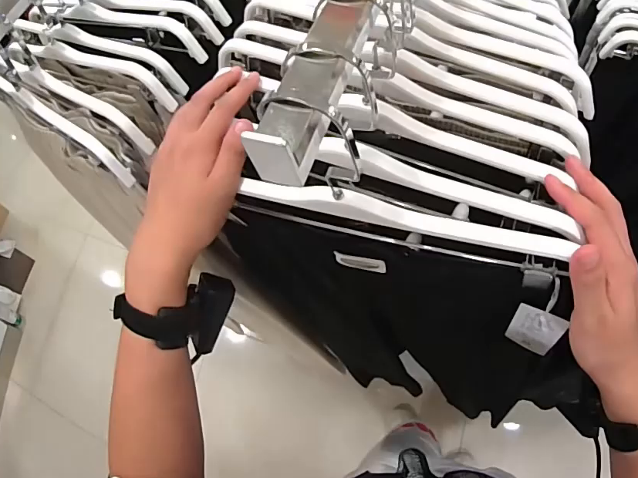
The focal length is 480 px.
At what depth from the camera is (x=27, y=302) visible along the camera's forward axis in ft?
6.57

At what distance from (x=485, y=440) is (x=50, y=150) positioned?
1.52 metres

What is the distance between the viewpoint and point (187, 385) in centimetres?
39.2

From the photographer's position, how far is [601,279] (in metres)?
0.26

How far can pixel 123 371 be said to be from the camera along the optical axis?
1.209 ft

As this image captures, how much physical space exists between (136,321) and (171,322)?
30 millimetres

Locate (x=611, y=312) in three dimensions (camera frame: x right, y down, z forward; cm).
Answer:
(18.2, 5.3, 25.8)

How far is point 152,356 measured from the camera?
36.4cm

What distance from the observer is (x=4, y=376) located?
5.704 ft

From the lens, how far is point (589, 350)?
27.2 cm

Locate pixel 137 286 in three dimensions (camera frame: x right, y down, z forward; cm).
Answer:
(-14.6, 4.1, 36.0)

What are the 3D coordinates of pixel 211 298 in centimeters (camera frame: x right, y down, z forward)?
(-9.5, 5.2, 40.4)

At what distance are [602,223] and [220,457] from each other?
1.59 meters

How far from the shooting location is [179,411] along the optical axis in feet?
1.24

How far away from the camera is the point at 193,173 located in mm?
350
